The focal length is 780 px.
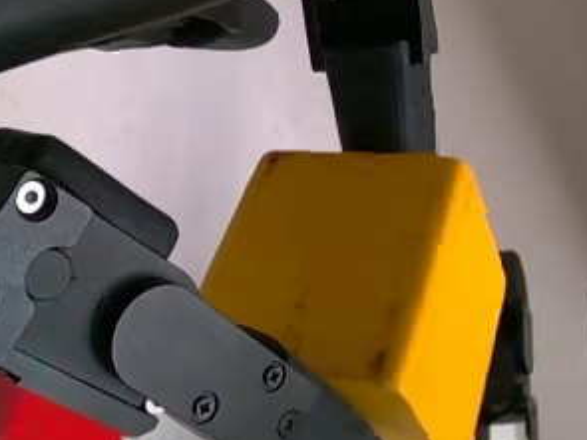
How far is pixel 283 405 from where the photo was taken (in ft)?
0.345

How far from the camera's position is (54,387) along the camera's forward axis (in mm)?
87

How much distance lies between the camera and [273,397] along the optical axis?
10.4 cm

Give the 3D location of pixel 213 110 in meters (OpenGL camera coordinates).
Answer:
(-0.048, 0.066, -0.462)

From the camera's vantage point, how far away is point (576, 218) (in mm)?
769

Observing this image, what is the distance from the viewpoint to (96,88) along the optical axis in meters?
0.367

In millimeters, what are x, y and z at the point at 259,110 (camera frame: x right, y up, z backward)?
(-23, 73, -517)

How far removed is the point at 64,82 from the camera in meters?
0.347

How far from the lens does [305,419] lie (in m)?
0.108

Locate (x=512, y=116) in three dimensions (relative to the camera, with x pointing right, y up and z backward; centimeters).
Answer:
(19.1, 9.2, -69.2)

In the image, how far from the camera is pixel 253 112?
1.665ft

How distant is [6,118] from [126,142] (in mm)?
79

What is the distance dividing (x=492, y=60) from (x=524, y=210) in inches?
7.14

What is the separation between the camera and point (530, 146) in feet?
2.343

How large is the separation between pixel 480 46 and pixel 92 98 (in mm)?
386
